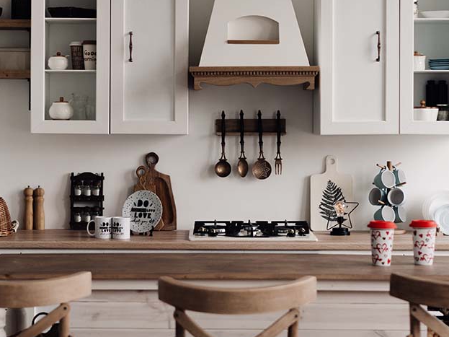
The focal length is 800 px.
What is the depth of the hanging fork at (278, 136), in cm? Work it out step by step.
Edges: (280, 110), (278, 174)
Physical size across the line of sight ~ 34.5 cm
Apparent size = sqrt((280 - 278)**2 + (174 - 110)**2) = 64 px
Depth = focal length * physical size / apparent size = 800 * 34.5 / 64 = 431.2 cm
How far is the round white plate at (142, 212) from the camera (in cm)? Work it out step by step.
Edges: (141, 190), (141, 234)
Physical size across the line of sight ~ 23.4 cm
Apparent size = 234 - 190 = 44 px
Depth = focal length * physical size / apparent size = 800 * 23.4 / 44 = 425.5 cm
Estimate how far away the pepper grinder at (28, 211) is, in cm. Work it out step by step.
Edges: (28, 186), (28, 230)
Physical size across the line of sight ~ 23.1 cm
Apparent size = 230 - 186 = 44 px
Depth = focal length * physical size / apparent size = 800 * 23.1 / 44 = 420.0 cm
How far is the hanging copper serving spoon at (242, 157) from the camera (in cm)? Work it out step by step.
Edges: (242, 110), (242, 177)
Physical size across the line of sight ~ 36.1 cm
Apparent size = 177 - 110 = 67 px
Depth = focal length * physical size / apparent size = 800 * 36.1 / 67 = 431.0 cm
